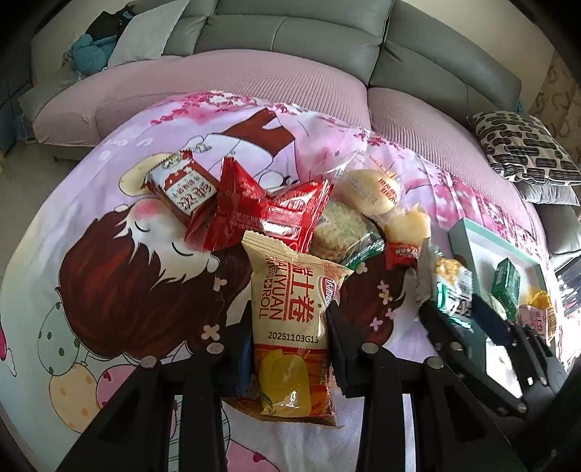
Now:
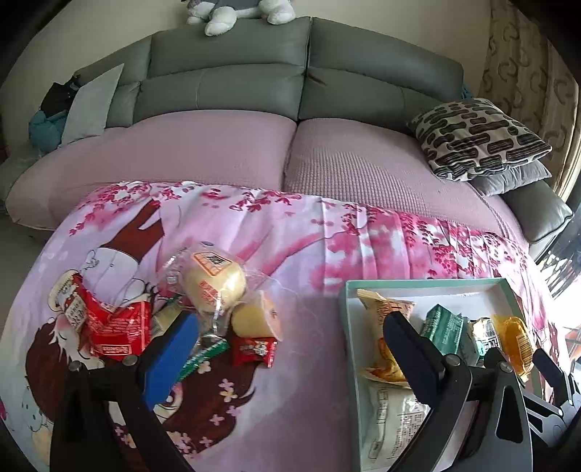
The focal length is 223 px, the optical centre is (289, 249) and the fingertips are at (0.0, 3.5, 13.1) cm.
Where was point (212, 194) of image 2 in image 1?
[331, 121]
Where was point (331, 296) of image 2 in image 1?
[444, 229]
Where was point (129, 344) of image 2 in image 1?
[300, 226]
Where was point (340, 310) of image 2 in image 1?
[453, 240]
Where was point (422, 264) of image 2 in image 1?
[490, 229]
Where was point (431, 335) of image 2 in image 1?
[507, 277]
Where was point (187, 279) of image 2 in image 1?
[357, 176]
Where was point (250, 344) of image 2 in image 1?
[407, 248]
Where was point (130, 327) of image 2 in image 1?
[308, 204]
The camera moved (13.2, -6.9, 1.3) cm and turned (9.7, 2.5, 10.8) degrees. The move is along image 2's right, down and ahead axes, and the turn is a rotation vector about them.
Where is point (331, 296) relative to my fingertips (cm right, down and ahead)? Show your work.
Match in image 1: (444, 229)
Lens distortion: too large to triangulate
Estimated depth ≈ 22.6 cm
Right of the camera ≈ 4.4 cm
Down from the camera ≈ 4.9 cm
From the fingertips = (right, down, depth) - fingertips = (4.4, 4.9, 22.6) - (0.0, 3.5, 13.1) = (4.4, 1.4, 9.5) cm
Would closing now pinch that exact spot? no
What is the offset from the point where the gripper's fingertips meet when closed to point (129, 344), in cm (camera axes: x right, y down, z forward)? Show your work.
Match in image 1: (300, 226)
Lens distortion: too large to triangulate
Estimated depth ≈ 13.7 cm
Right of the camera ≈ -13.3 cm
Down from the camera ≈ 7.8 cm
From the fingertips = (right, down, depth) - fingertips = (-13.3, 7.8, 13.7) - (0.0, 3.5, 13.1) = (-13.3, 4.3, 0.6) cm
Would closing now pinch that exact spot? no
